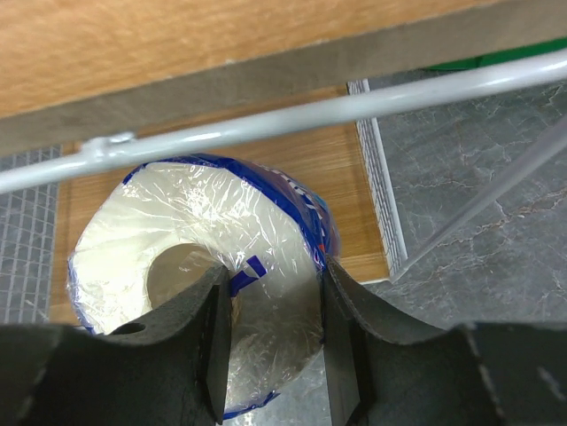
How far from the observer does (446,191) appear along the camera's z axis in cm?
28.4

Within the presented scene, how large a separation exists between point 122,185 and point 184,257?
38 mm

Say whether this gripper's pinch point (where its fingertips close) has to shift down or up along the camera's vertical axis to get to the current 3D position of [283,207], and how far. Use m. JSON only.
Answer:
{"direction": "up", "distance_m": 0.023}

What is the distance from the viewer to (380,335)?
0.063 m

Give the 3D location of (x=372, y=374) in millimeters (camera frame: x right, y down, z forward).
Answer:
(16, 28, 60)

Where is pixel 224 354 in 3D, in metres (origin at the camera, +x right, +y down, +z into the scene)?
(-0.018, 0.043, 0.106)

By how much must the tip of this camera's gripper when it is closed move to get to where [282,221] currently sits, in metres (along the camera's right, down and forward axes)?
(0.002, -0.018, -0.027)

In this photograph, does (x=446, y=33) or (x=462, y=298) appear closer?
(x=446, y=33)

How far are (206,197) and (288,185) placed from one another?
33 mm

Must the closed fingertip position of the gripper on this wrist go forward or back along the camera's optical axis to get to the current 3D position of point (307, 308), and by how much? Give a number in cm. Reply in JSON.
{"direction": "back", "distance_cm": 2.3}

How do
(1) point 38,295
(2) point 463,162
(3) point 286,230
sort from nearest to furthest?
1. (3) point 286,230
2. (2) point 463,162
3. (1) point 38,295

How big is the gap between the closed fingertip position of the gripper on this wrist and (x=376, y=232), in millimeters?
144

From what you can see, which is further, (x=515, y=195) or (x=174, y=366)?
(x=515, y=195)

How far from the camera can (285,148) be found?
1.005 ft

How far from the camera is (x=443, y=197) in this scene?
0.283 metres

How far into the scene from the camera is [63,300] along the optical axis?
0.981 ft

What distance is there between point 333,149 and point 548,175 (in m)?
0.173

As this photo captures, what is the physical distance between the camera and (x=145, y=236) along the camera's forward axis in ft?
0.442

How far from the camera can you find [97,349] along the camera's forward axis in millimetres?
40

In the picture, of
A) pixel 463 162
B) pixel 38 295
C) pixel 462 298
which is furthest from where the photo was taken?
pixel 38 295

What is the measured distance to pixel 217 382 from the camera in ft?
0.309

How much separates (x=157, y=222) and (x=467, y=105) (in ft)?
0.949

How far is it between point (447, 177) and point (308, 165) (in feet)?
0.382

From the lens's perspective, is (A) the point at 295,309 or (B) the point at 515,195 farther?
(B) the point at 515,195

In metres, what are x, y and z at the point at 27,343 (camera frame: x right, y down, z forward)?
(-0.024, 0.012, 0.032)

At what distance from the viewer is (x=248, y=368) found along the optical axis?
131 mm

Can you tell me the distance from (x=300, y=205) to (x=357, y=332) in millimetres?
66
